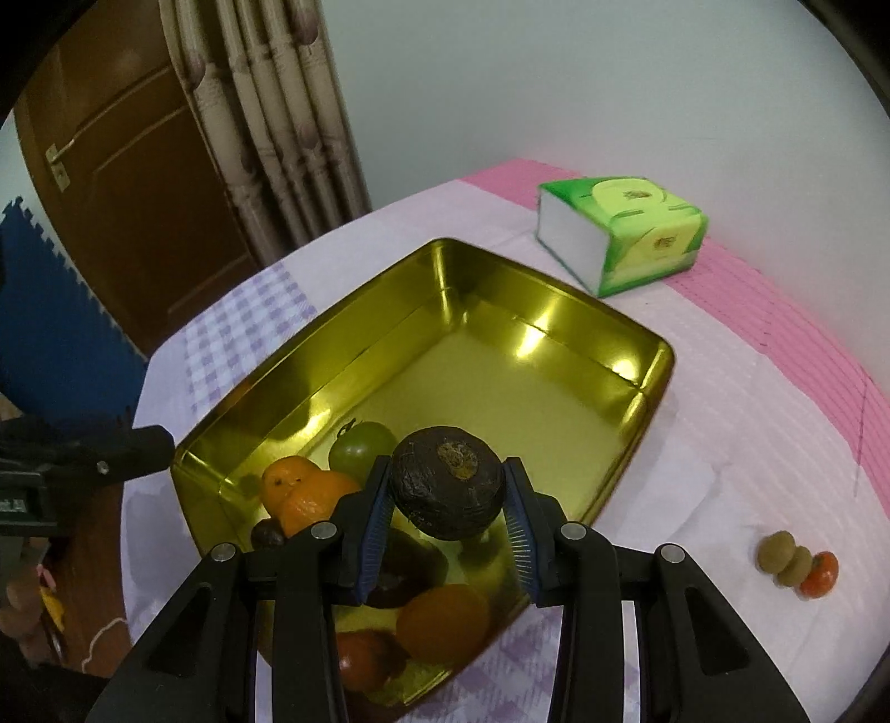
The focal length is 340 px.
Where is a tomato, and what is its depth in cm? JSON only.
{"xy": [360, 442], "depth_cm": 15.7}
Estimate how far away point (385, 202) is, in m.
0.96
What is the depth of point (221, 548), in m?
0.06
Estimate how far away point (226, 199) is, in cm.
78.4
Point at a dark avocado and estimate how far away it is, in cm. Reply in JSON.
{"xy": [446, 485], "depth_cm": 9.7}
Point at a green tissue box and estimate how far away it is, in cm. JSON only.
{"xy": [622, 232], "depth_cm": 20.3}
